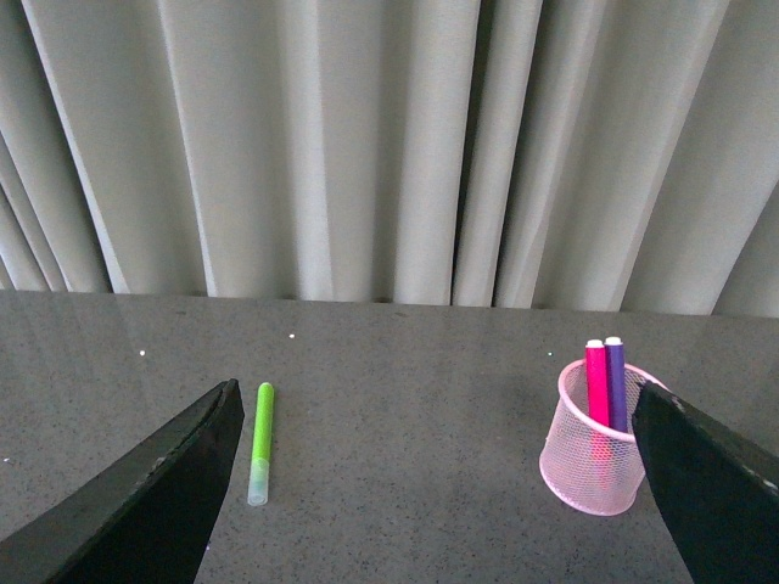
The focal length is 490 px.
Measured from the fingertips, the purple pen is 32cm away.
